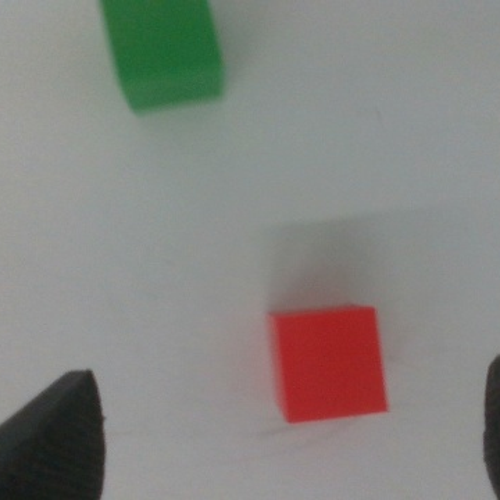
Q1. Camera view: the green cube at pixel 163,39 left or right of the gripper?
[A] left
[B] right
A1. [A] left

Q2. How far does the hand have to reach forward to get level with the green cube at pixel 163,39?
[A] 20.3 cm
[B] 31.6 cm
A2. [A] 20.3 cm

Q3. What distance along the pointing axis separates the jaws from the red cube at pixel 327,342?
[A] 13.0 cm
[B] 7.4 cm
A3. [A] 13.0 cm

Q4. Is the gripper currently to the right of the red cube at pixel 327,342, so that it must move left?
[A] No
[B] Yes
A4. [A] No

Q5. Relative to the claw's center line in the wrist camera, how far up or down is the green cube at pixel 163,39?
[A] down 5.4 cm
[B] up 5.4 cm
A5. [B] up 5.4 cm

